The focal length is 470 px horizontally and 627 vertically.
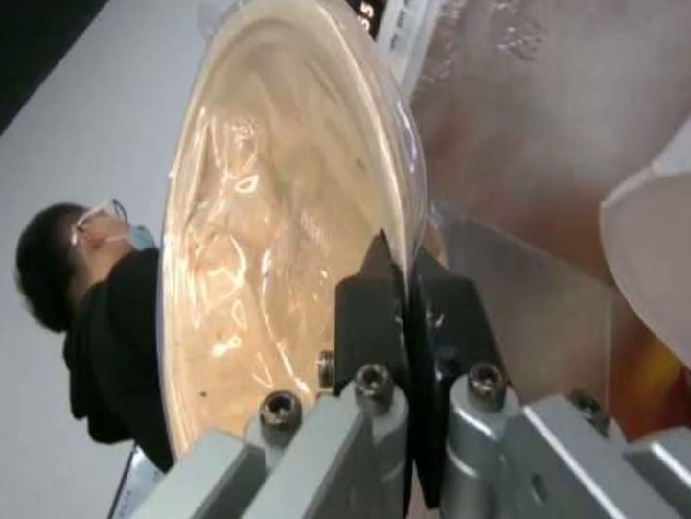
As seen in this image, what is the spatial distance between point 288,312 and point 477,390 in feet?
0.404

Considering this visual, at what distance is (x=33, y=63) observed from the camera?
327.8 centimetres

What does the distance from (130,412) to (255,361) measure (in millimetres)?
667

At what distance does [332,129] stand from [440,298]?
77mm

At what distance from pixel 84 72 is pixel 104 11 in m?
0.458

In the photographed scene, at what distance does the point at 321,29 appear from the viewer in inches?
6.15

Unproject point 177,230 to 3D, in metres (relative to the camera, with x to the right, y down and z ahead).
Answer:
(-0.079, -0.010, 0.224)

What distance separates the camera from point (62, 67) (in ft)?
10.944

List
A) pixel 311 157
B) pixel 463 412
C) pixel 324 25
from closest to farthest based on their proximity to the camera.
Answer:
pixel 463 412, pixel 324 25, pixel 311 157

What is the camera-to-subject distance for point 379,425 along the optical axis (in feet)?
0.306

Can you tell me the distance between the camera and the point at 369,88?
144 mm

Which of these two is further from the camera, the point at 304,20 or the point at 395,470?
the point at 304,20

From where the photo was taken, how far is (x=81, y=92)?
3.277m

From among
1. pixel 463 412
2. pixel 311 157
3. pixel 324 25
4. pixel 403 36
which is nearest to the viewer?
pixel 463 412

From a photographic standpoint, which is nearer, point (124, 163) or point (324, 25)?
point (324, 25)

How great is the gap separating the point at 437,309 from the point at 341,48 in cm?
7.3

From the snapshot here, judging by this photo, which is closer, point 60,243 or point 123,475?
point 60,243

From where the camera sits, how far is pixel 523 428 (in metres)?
0.084

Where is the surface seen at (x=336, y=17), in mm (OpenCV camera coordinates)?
(-3, -59, 154)

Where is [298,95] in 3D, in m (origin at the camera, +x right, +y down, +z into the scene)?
(-0.018, -0.048, 0.184)

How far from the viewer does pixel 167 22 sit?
3.613 m

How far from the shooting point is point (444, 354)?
104 mm

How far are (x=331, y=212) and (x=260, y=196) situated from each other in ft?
0.135
